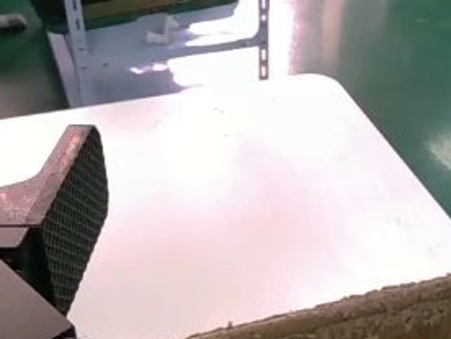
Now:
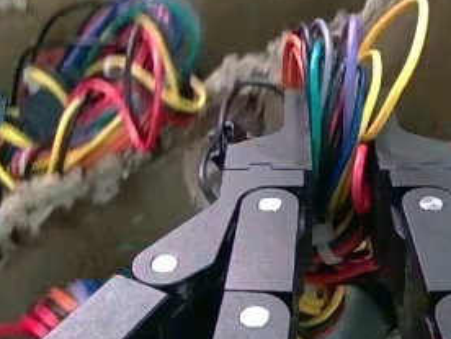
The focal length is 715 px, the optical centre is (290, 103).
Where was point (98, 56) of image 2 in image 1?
out of view
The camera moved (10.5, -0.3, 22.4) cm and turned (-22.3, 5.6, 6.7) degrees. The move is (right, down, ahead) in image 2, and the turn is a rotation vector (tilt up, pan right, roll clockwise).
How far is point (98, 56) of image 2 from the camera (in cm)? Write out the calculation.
Same point in image 1: out of view, so can't triangulate
Depth by eye ≈ 21.4 cm
